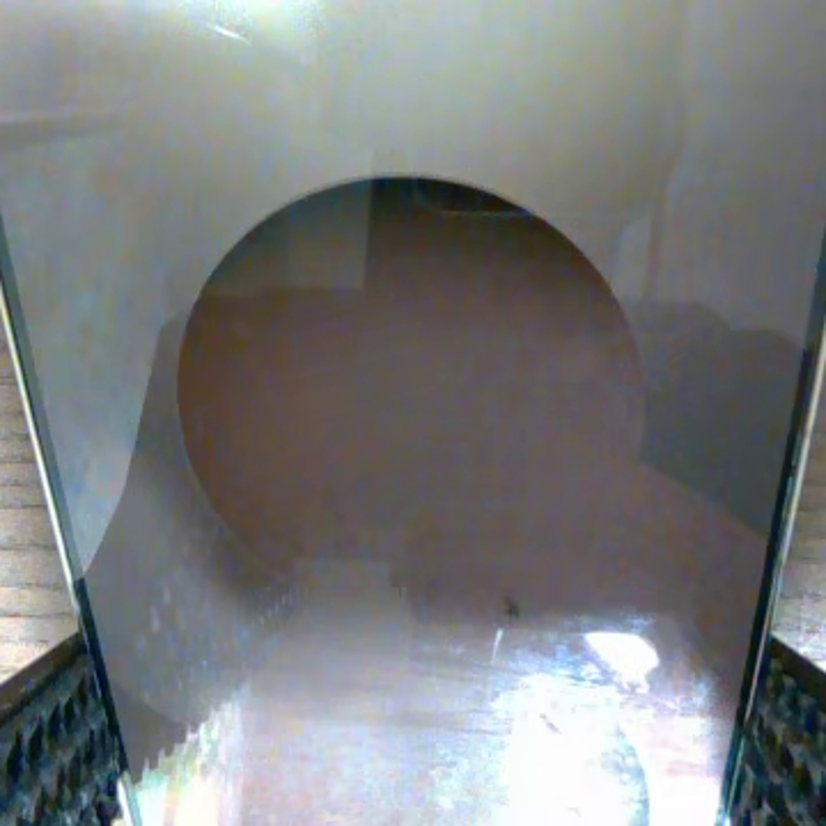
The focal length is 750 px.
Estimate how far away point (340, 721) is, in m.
0.09
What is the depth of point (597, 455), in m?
0.08
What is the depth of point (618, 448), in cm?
7.6
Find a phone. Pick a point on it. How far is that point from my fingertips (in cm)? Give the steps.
Where the fingertips would meet: at (434, 678), depth ≈ 9.5 cm
Phone: at (418, 242), depth ≈ 6.8 cm
Ahead = object depth - fingertip depth = 6.8 - 9.5 = -2.7 cm
Right of the fingertips ≈ -0.1 cm
Down from the fingertips ≈ -4.9 cm
Distance = sqrt(ahead^2 + right^2 + down^2) = sqrt((-2.7)^2 + (-0.1)^2 + (-4.9)^2) = 5.6 cm
